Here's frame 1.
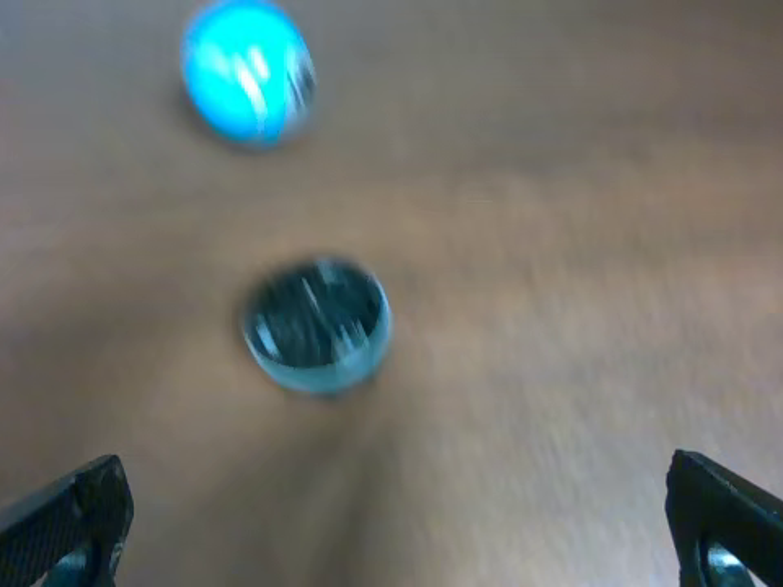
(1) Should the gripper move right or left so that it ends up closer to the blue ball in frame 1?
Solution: left
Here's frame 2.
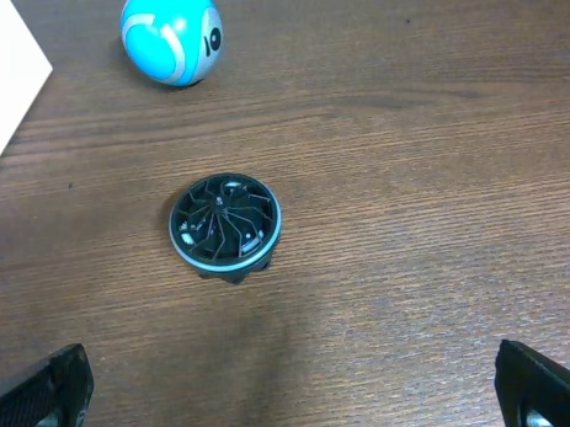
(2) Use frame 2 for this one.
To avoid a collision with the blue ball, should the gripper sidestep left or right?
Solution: right
